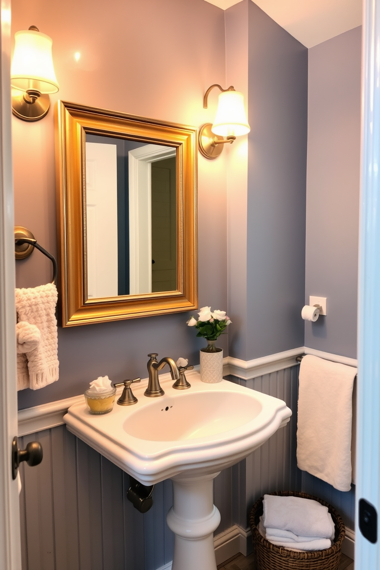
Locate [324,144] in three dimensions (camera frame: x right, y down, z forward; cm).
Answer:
(62, -65, 204)

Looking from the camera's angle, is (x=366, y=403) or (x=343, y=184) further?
(x=343, y=184)

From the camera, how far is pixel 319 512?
73.4 inches

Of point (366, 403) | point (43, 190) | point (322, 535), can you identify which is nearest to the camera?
point (366, 403)

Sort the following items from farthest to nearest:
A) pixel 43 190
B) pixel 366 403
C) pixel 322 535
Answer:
pixel 322 535
pixel 43 190
pixel 366 403

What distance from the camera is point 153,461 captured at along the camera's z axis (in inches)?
45.2

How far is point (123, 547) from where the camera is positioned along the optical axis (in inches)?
63.6

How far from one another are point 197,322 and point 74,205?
669 mm

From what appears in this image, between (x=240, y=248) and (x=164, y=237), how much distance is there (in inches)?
14.3

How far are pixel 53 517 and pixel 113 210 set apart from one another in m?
1.03

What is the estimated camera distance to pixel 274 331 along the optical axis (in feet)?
6.56

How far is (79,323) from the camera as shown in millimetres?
1433

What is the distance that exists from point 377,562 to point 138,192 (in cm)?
127

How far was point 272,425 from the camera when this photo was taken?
140cm

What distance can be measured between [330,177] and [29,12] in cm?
137

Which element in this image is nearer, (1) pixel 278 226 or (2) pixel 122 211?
(2) pixel 122 211

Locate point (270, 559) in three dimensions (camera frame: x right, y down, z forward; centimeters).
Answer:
(32, 108, 173)

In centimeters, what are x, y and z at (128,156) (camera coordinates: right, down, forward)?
(-22, -45, 154)

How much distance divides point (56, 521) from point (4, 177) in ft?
3.91

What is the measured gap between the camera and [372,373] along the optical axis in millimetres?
712

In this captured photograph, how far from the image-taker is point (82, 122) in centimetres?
141

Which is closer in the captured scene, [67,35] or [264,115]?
[67,35]

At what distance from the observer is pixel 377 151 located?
700 millimetres
